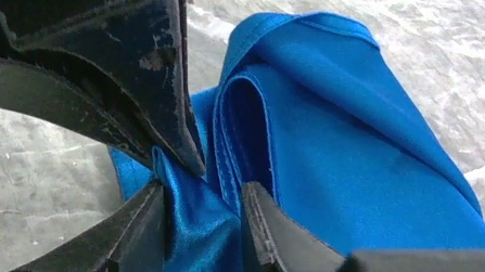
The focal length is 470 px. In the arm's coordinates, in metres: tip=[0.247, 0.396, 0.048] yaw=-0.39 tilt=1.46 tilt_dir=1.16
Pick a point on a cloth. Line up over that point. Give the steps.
Cloth: pixel (315, 128)
Where the gripper would land: (201, 206)
Error right in the picture ≈ 0.044 m
Error up in the picture ≈ 0.037 m
Picture right, in the arm's axes = (cos(yaw), sin(yaw)) = (cos(-0.39), sin(-0.39)) = (0.925, -0.380)
Picture up, in the arm's axes = (-sin(yaw), cos(yaw)) = (0.380, 0.925)
Move = error right × picture right + error up × picture up = 0.044 × (0.925, -0.380) + 0.037 × (0.380, 0.925) = (0.055, 0.018) m
New position = tip + move = (0.247, 0.396) + (0.055, 0.018) = (0.302, 0.414) m
Length of the move = √(0.055² + 0.018²) = 0.058 m
Already lined up (within 0.02 m)? 0.058 ≥ 0.02, so no
